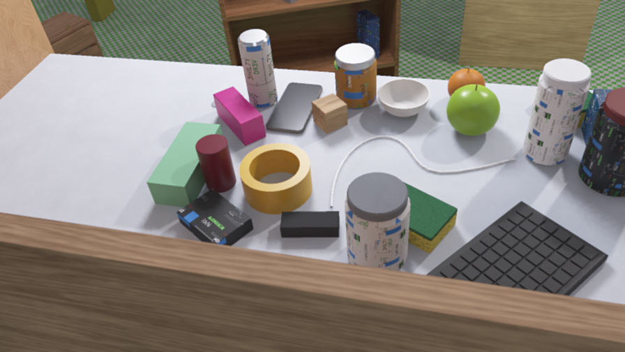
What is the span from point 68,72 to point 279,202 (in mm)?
637

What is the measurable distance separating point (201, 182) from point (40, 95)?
0.472 meters

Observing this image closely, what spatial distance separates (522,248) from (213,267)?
53.1 cm

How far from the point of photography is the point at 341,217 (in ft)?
2.587

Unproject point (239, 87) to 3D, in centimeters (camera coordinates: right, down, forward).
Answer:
(-14.0, -17.0, 105.4)

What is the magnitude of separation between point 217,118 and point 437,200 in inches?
17.19

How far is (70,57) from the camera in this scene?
1.191 m

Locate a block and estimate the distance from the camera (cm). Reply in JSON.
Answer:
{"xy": [239, 115], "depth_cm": 90.8}

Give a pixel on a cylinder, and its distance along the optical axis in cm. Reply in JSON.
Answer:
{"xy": [216, 163], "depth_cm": 80.3}

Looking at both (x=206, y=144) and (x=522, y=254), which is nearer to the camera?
(x=522, y=254)

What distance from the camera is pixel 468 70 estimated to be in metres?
0.922

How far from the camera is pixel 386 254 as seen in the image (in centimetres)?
67.4

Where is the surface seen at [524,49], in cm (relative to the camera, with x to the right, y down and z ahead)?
(95.0, -56.3, 244.6)

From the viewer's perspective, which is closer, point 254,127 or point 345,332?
point 345,332

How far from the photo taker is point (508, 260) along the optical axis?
69.1cm

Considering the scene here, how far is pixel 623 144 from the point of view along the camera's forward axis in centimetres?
71.1

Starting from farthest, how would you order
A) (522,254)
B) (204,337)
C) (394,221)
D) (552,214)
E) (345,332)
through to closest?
1. (552,214)
2. (522,254)
3. (394,221)
4. (204,337)
5. (345,332)

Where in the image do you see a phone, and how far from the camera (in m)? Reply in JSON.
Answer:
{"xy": [294, 108], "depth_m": 0.976}

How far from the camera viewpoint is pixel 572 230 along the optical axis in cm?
73.9

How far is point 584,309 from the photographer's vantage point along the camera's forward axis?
247 millimetres
